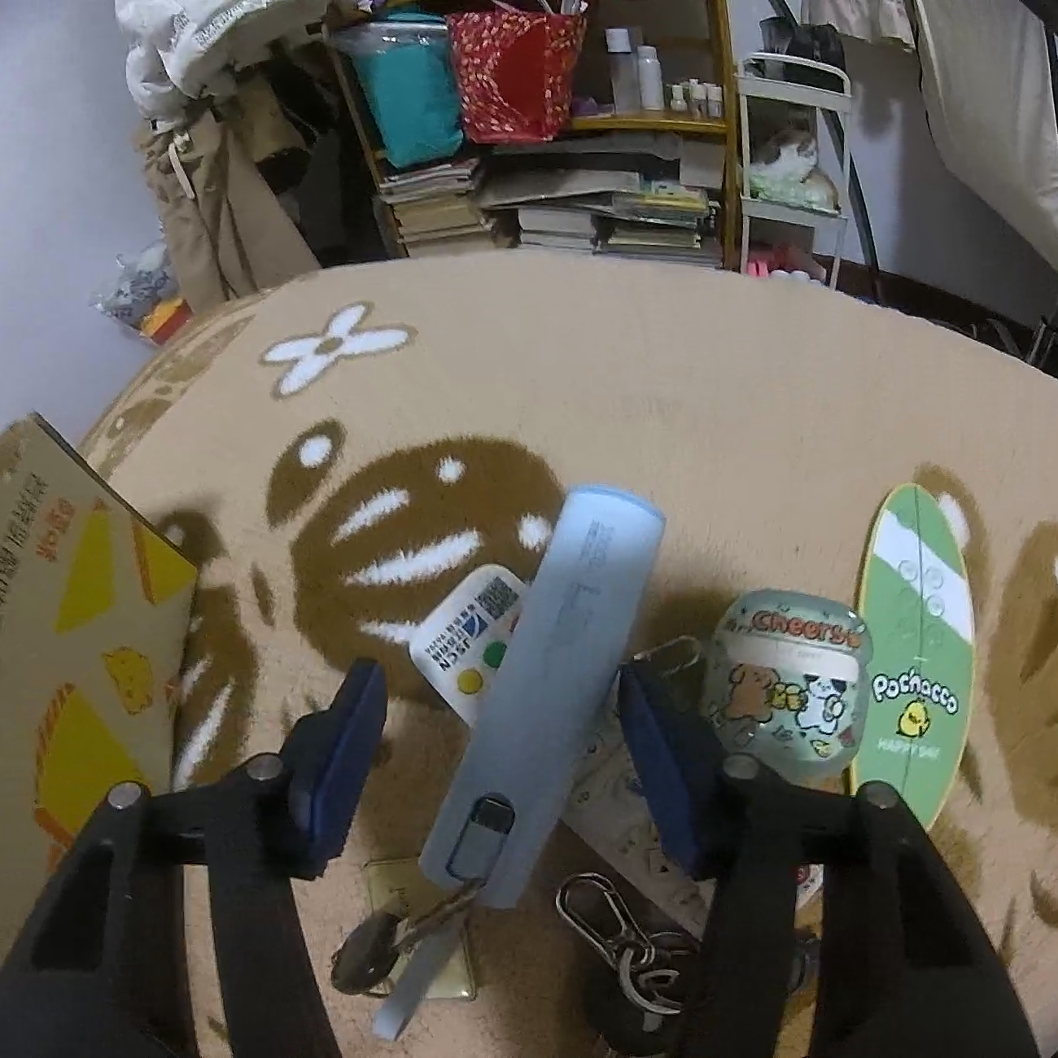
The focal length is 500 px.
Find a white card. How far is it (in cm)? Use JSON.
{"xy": [468, 644], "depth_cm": 14.9}
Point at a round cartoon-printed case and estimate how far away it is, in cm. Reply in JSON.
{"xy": [789, 684], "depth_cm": 12.0}
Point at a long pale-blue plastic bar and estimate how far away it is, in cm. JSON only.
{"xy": [570, 652], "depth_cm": 11.4}
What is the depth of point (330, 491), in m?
0.213
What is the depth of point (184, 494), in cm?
23.5
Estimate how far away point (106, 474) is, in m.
0.302
